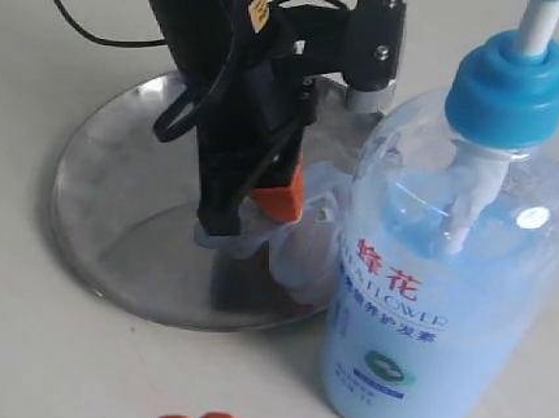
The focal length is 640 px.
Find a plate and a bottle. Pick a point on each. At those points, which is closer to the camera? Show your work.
Plate: at (124, 220), depth ≈ 46.7 cm
Bottle: at (442, 297), depth ≈ 24.2 cm
Depths: 24.2 < 46.7
Closer to the camera: bottle
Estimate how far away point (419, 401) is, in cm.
31.0
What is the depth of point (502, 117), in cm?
20.6
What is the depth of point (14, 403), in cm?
39.4
